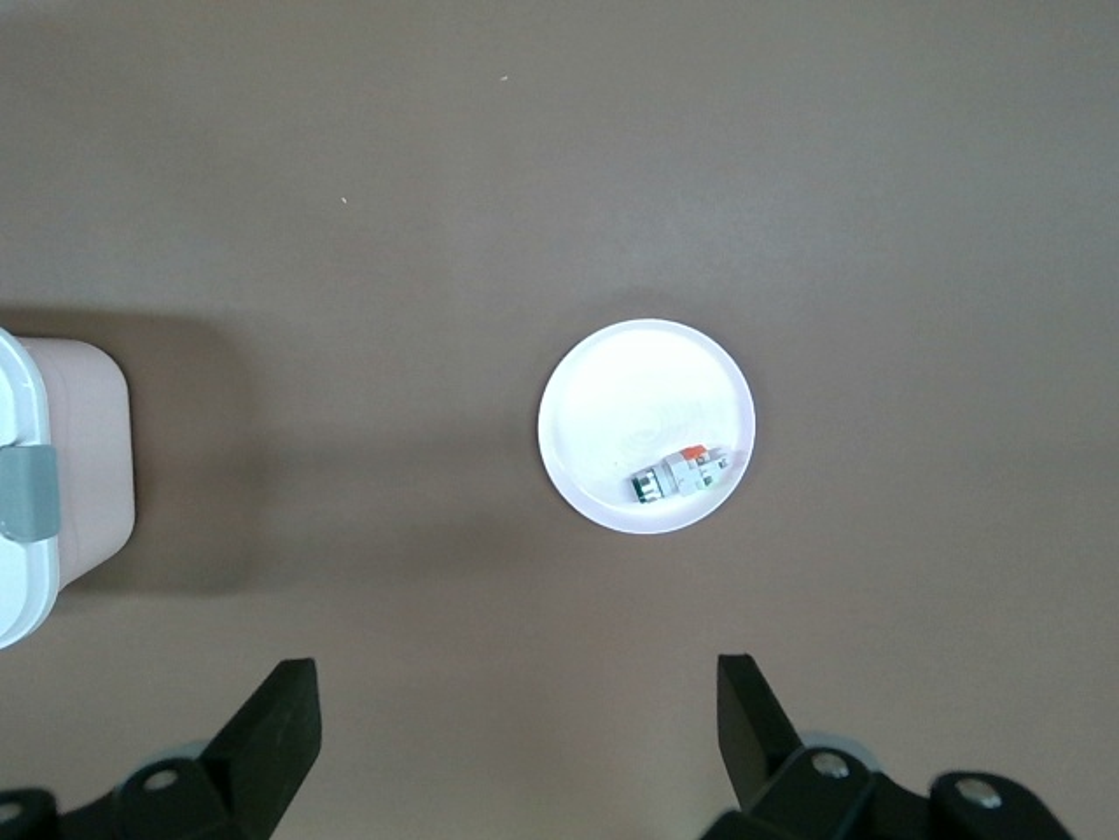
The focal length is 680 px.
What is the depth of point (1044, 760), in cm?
63.1
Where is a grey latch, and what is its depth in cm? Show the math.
Pixel: (28, 468)
Edges: (30, 447), (30, 541)
Size in pixels = 541 - 447 = 94 px
Actual size: about 6.3 cm
Depth = focal length * actual size / size in pixels = 680 * 6.3 / 94 = 45.6 cm
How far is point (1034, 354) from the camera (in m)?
0.58
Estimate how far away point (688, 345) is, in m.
0.57
